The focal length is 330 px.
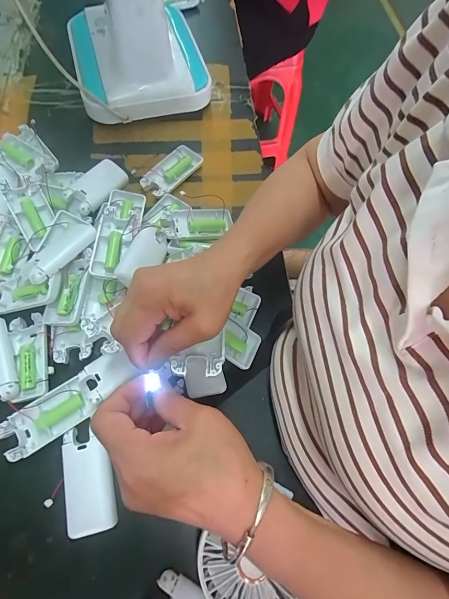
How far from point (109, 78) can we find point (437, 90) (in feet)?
1.718

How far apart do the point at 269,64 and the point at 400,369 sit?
1.219 m

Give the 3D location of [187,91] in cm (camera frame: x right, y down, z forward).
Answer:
(-5.7, -31.2, 50.0)

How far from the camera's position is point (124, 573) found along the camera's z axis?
0.295 m

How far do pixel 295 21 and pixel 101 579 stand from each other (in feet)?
4.605

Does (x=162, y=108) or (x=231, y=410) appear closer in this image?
(x=231, y=410)

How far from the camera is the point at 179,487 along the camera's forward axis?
180 millimetres

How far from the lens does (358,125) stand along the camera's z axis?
0.274m

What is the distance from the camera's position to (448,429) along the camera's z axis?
169 millimetres

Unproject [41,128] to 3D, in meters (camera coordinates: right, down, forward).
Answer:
(-0.283, -0.262, 0.499)

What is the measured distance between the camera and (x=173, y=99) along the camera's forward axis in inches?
19.52

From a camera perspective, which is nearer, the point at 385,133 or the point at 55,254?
the point at 385,133

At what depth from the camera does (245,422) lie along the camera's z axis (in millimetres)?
356

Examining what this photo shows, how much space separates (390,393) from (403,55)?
0.729 ft

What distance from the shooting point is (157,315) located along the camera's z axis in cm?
22.9

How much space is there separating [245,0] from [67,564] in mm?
1257

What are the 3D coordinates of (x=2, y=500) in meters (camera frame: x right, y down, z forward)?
(-0.216, 0.195, 0.311)

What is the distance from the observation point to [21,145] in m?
0.459

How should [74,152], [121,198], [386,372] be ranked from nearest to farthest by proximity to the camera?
[386,372] < [121,198] < [74,152]

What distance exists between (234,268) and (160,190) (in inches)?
10.38

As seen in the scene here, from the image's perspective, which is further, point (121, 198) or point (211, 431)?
point (121, 198)

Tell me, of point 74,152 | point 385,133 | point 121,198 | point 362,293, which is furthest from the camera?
point 74,152

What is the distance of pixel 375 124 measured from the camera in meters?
0.262
